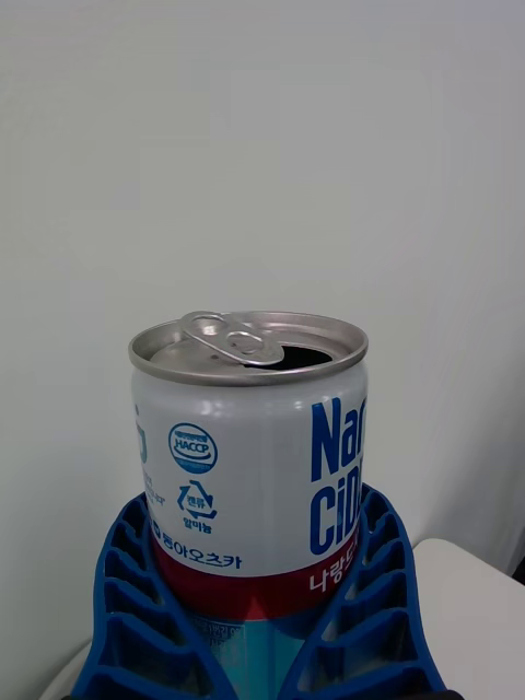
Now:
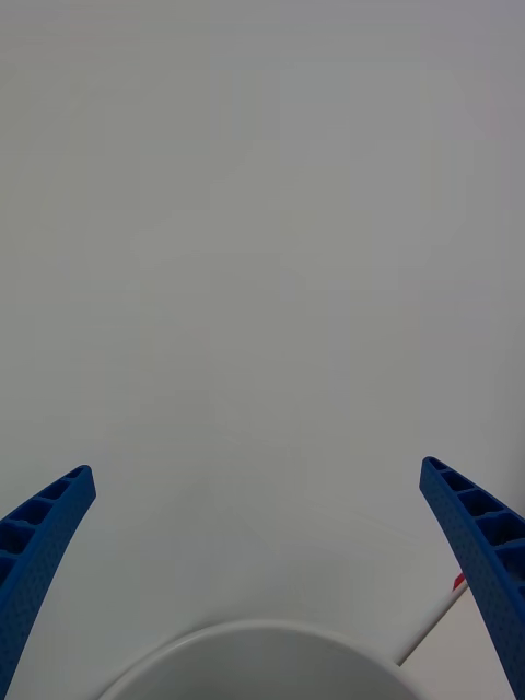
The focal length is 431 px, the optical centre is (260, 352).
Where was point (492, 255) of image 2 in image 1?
[449, 267]
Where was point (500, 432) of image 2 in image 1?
[443, 425]
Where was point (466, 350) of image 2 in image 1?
[418, 353]
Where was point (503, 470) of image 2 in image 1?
[443, 458]
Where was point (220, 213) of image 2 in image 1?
[200, 235]
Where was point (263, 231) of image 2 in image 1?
[239, 250]
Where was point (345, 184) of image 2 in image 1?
[318, 206]
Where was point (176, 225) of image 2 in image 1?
[159, 247]
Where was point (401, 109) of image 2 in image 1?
[376, 135]
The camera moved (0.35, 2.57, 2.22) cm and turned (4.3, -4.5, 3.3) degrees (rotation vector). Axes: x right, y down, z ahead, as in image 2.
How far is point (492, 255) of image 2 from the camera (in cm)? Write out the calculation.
Same point in image 1: (449, 267)
Lens distortion: small
Corrected for the turn = (449, 267) rotated by (-4.3, 4.5, -3.3) degrees = (484, 286)
Shift in y = 286 - 255 = 31 px
Pixels from centre = 286 - 352 = -66 px
Depth = (focal length * move down - pixels from centre * move ahead) / shift = (431 * 2.57 - (-66) * 2.22) / 31 = (1107.67 - (-146.52)) / 31 = 1254.19 / 31 = 40.5 cm
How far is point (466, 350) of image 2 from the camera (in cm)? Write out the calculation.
Same point in image 1: (418, 353)
Lens distortion: small
Corrected for the turn = (418, 353) rotated by (-4.3, 4.5, -3.3) degrees = (459, 376)
Shift in y = 376 - 350 = 26 px
Pixels from centre = 376 - 352 = 24 px
Depth = (focal length * move down - pixels from centre * move ahead) / shift = (431 * 2.57 - 24 * 2.22) / 26 = (1107.67 - 53.28) / 26 = 1054.39 / 26 = 40.6 cm
